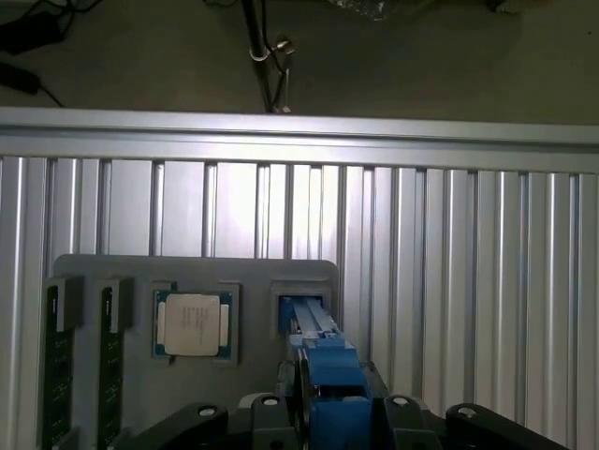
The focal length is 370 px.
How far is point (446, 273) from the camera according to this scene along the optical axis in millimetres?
278

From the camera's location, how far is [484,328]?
27.7 centimetres

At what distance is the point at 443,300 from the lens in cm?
27.7

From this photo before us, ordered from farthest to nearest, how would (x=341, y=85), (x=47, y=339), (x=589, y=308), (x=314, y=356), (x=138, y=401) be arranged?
1. (x=341, y=85)
2. (x=589, y=308)
3. (x=138, y=401)
4. (x=47, y=339)
5. (x=314, y=356)

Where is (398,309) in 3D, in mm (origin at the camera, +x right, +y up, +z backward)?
(74, -60, -276)

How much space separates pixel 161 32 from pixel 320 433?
1280 mm

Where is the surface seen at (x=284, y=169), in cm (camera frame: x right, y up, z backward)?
(-1.0, 4.5, -27.7)

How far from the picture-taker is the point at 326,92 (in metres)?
1.112

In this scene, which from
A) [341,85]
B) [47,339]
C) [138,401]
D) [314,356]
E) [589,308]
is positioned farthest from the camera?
[341,85]

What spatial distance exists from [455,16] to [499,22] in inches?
5.67

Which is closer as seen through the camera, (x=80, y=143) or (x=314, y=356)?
(x=314, y=356)

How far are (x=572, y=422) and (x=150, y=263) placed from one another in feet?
1.106

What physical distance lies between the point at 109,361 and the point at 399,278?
210 millimetres

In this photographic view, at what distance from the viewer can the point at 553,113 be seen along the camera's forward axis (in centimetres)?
114.4

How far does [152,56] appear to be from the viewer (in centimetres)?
110.8

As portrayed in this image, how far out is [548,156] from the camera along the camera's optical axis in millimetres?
283

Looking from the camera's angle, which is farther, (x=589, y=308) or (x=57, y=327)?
(x=589, y=308)

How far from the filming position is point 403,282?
27.6cm

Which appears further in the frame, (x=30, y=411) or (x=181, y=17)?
(x=181, y=17)

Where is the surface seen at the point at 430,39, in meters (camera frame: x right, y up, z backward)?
(0.412, 0.590, -1.139)

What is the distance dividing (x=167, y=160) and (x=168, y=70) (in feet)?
3.222

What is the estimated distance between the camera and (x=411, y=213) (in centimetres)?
27.9

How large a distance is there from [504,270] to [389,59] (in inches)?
40.15
